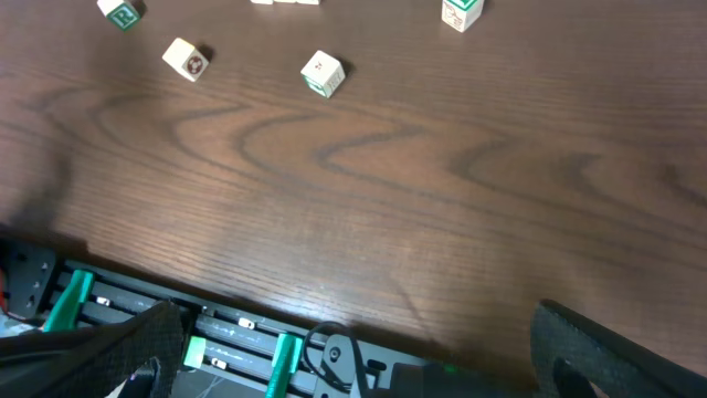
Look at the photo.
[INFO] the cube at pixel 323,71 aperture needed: 39 mm
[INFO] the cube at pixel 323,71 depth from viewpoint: 361 mm
